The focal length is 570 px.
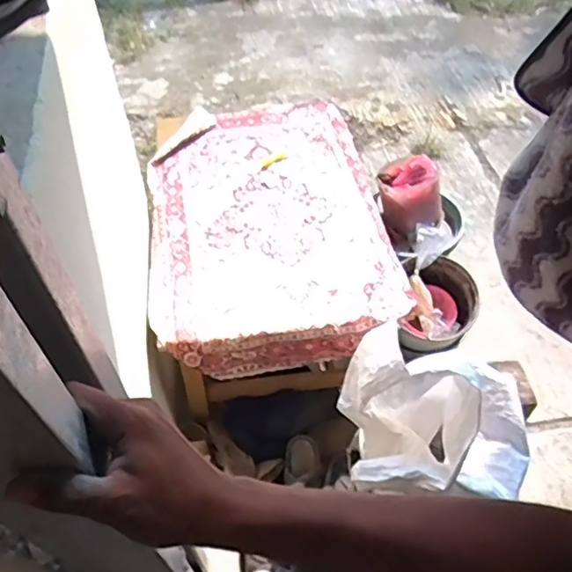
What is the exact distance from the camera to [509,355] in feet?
5.469

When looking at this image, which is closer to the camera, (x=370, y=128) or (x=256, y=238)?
(x=256, y=238)

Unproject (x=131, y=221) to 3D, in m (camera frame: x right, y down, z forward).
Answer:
(-0.397, -0.166, 1.470)

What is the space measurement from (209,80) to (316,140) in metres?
1.301

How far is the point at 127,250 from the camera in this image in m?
1.480

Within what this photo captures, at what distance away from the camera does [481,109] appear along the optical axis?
261.0 cm

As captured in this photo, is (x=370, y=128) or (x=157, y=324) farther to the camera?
(x=370, y=128)

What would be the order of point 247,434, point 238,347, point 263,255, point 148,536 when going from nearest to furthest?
point 148,536 < point 238,347 < point 263,255 < point 247,434

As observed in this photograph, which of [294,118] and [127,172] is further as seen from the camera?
[294,118]

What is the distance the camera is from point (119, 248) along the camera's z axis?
146.4cm

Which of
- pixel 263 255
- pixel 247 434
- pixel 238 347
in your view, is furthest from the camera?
pixel 247 434

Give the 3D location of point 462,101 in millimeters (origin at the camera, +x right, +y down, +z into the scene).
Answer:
(823, -860, 2666)

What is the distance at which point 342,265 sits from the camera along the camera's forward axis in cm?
132.3

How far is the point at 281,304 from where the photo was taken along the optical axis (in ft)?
4.145

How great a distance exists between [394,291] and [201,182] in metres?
0.621

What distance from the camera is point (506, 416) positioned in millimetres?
1076

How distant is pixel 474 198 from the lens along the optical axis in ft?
7.009

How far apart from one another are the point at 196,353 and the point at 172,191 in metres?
0.515

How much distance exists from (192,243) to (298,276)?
27.8cm

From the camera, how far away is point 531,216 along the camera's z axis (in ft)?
1.576

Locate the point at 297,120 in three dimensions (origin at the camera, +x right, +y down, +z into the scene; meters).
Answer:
(0.034, -0.506, 1.745)

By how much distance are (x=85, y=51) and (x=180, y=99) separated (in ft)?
5.157

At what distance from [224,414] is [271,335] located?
0.427 m
